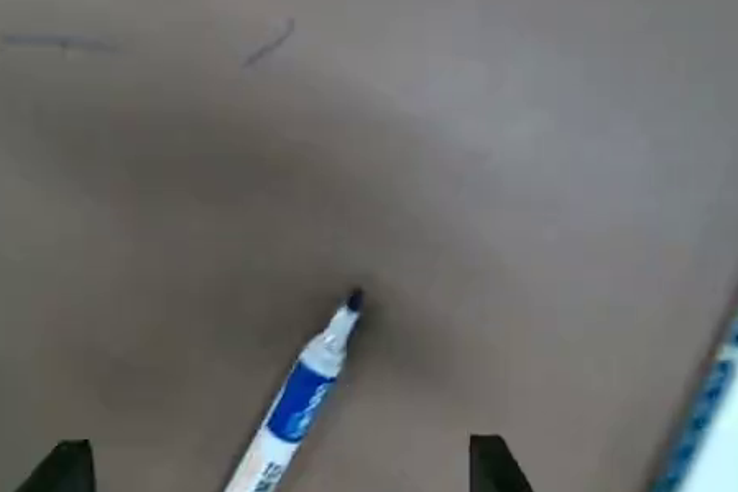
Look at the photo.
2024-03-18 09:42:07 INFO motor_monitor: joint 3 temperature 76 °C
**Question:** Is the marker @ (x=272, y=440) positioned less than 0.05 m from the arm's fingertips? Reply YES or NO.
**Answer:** NO

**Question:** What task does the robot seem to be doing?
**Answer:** Drawing or picking up a marker

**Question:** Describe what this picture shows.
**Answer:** An uncapped white and blue marker is against a dull brownish-grey surface, with dark gripper tips at the bottom edge and part of a blue and white object on the right.

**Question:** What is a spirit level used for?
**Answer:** Checking whether a surface is level

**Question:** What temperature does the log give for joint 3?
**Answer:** The log gives 76 °C for joint 3.

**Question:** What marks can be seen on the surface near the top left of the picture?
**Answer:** There are a couple of short, dark pen-like strokes.

